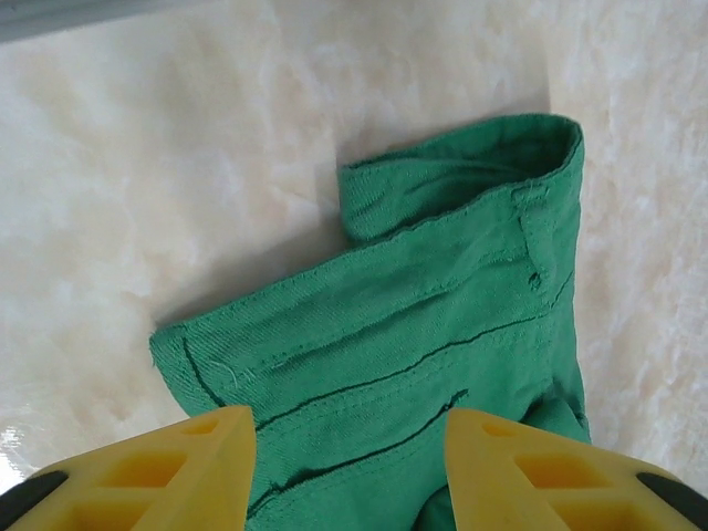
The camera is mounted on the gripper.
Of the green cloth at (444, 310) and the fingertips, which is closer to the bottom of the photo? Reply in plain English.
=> The fingertips are closer to the bottom edge than the green cloth at (444, 310).
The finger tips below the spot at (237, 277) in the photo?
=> Yes.
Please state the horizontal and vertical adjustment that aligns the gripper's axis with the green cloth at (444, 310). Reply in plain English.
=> Go 4.2 cm right and 3.0 cm down.
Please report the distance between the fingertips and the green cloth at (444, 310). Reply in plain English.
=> I'd put it at 11.0 cm.
